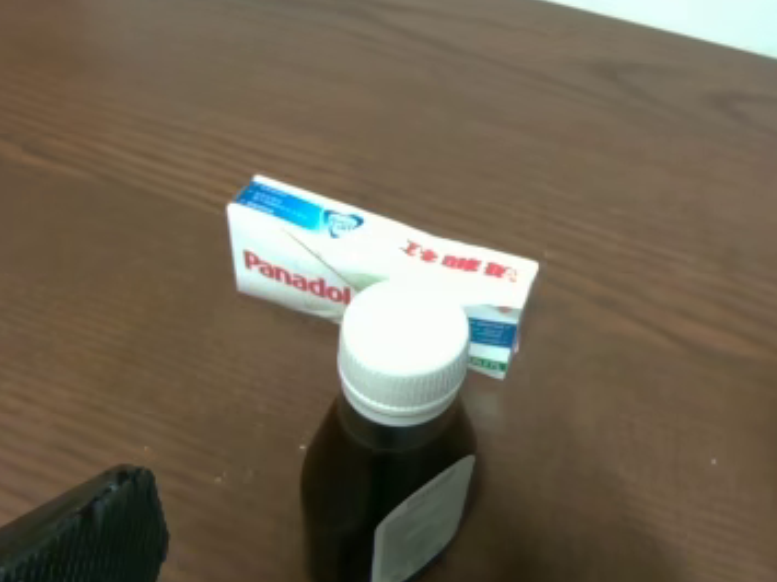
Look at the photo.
Checking: how far is the brown bottle at (x=390, y=489) from my camera right now? Roughly is fine. Tell me briefly. The depth is 180 mm.
How much do the fingers need to go left or right to get in line with the brown bottle at (x=390, y=489)? Roughly is fine. Tell me briefly. I'd say 23 mm left.
